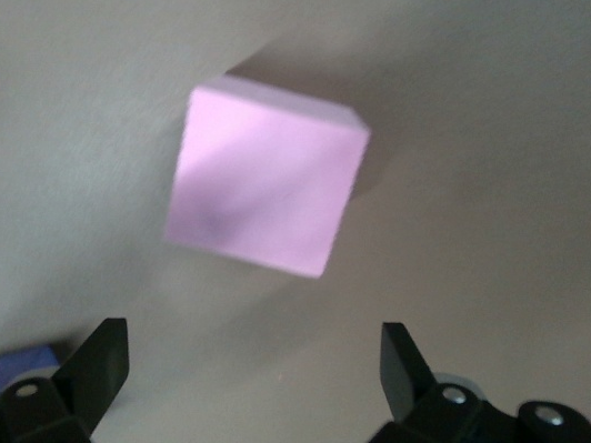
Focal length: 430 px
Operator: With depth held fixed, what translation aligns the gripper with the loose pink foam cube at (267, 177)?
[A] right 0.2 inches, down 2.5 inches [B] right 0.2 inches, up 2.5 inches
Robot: [B] right 0.2 inches, up 2.5 inches
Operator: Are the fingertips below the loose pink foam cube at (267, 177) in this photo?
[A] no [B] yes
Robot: [B] yes
